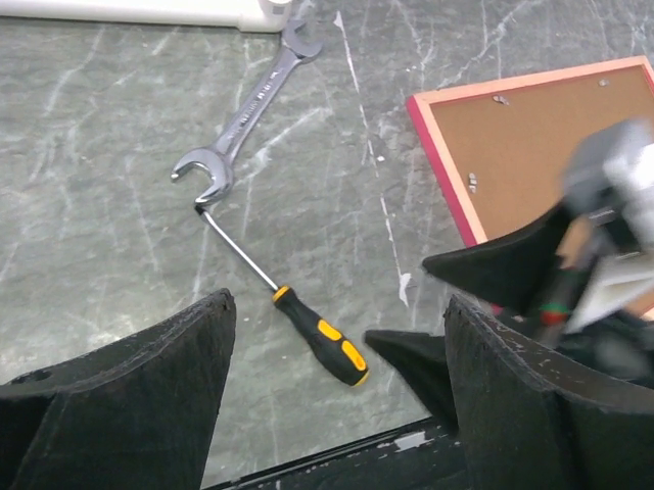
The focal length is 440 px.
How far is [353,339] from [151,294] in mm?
171

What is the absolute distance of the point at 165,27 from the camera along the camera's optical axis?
16.29 inches

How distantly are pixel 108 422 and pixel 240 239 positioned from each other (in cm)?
31.4

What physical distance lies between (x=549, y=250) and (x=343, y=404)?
0.220 m

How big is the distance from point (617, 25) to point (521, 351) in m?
0.782

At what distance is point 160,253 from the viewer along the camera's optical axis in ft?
1.191

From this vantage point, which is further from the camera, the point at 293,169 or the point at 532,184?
the point at 532,184

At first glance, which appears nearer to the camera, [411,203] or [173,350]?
[173,350]

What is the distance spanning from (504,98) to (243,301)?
1.277 feet

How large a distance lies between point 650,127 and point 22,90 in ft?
2.442

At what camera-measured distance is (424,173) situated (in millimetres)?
463

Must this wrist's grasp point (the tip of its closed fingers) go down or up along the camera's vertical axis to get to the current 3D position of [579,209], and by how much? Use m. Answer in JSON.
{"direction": "up", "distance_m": 0.032}

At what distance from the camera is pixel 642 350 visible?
189mm

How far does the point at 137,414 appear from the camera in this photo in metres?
0.085

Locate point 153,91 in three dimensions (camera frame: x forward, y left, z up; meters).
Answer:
(0.395, 0.150, 0.134)

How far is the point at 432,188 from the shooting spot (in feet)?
1.512

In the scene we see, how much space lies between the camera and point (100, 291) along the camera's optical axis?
0.343 metres

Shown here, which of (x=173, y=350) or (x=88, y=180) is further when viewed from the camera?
(x=88, y=180)

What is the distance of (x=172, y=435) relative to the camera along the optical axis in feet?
0.329

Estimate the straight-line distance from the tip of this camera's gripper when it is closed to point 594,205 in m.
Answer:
0.103

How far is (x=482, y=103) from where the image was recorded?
1.656 feet

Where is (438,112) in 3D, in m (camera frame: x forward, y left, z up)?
(0.476, -0.123, 0.145)

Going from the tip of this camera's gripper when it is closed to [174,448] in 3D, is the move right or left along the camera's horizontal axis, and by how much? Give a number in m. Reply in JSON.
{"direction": "left", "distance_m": 0.039}

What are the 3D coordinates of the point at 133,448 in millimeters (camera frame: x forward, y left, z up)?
(83, 36, -38)

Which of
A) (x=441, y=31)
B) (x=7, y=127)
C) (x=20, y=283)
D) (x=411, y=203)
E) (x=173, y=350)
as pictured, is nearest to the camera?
(x=173, y=350)

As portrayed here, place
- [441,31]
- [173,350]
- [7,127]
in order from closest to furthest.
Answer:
[173,350], [7,127], [441,31]

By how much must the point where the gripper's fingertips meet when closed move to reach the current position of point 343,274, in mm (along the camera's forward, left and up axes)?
(257, -11, -8)
